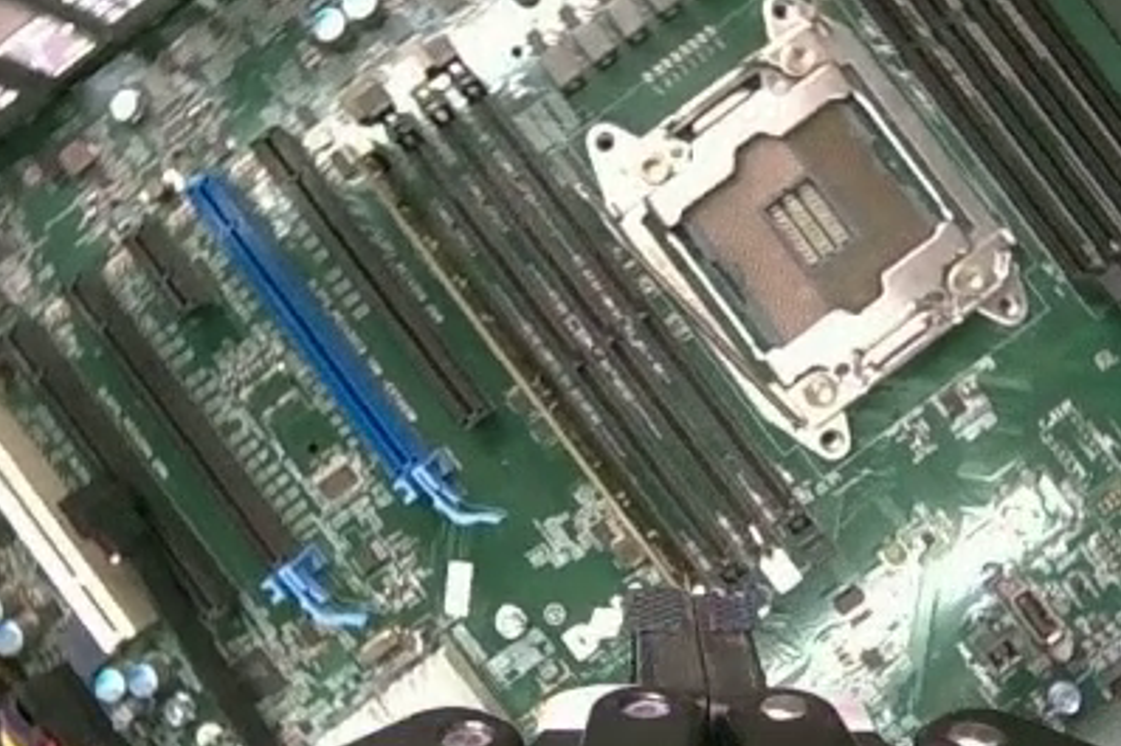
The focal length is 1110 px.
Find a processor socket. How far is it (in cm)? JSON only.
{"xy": [795, 206], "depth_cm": 28.0}
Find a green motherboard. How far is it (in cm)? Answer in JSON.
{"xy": [1004, 536], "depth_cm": 28.0}
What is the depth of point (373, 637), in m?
0.28
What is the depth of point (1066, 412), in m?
0.28
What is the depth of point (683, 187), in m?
0.28
